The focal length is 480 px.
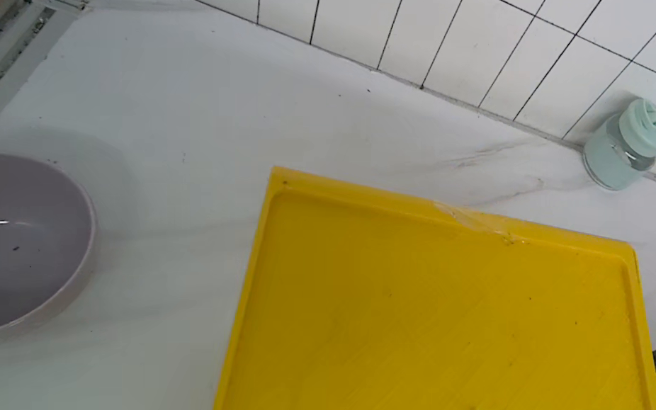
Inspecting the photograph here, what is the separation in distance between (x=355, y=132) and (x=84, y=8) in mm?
258

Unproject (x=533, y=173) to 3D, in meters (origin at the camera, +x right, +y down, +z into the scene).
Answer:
(0.245, -0.035, 0.533)

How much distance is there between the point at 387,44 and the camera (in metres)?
0.548

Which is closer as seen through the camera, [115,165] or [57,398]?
[57,398]

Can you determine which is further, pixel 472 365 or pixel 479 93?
pixel 479 93

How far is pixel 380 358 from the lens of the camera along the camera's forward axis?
20.5cm

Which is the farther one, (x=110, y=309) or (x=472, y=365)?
(x=110, y=309)

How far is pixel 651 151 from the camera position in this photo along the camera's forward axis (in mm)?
474

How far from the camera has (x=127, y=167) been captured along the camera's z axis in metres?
0.458

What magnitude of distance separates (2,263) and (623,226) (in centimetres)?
58.1

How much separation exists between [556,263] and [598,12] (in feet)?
1.102

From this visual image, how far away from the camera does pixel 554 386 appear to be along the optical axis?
0.207 metres

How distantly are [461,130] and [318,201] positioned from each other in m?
0.350

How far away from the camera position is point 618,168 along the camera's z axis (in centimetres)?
50.9

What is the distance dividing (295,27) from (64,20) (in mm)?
198

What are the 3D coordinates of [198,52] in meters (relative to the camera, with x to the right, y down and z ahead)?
(-0.116, -0.139, 0.519)

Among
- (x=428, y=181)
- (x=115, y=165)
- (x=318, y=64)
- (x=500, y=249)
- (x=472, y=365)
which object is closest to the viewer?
(x=472, y=365)

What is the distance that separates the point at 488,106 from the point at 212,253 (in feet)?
1.177

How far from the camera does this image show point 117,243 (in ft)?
1.415

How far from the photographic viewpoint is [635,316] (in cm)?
23.2

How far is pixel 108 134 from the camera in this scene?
46.9 centimetres

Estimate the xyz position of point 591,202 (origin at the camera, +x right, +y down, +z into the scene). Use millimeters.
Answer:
(323, -2, 530)

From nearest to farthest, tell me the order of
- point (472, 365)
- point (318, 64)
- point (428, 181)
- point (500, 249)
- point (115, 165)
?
point (472, 365)
point (500, 249)
point (115, 165)
point (428, 181)
point (318, 64)
